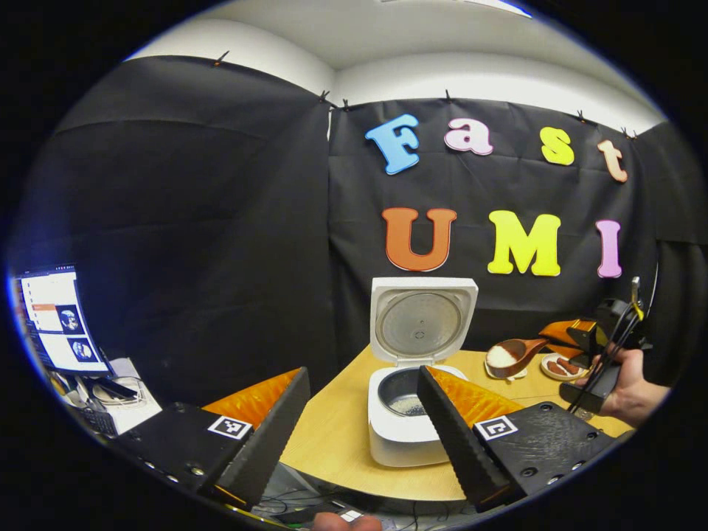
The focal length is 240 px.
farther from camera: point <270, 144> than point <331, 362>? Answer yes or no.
No.
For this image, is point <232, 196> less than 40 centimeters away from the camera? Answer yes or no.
No.
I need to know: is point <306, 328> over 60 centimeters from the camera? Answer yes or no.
Yes.
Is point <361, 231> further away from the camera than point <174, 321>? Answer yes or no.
Yes.
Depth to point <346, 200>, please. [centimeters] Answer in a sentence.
It's about 101.5 centimeters away.
